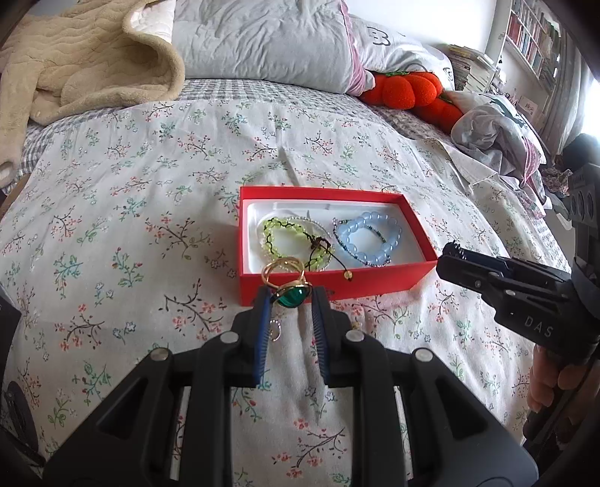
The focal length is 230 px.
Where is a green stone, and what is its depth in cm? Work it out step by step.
Position in the image: (292, 298)
Endpoints: (284, 306), (305, 287)
Apparent size = sqrt((305 - 284)^2 + (306 - 287)^2) = 28 px
True size ≈ 1.6 cm
Depth = focal length * true size / apparent size = 230 * 1.6 / 28 = 13.1 cm
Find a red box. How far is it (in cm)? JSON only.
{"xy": [369, 281], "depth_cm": 18.3}
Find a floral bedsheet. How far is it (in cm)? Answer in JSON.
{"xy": [119, 262], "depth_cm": 18.1}
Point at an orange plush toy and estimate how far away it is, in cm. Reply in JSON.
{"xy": [415, 92], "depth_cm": 60.2}
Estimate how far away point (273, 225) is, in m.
0.199
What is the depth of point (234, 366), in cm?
6.4
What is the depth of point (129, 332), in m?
0.143
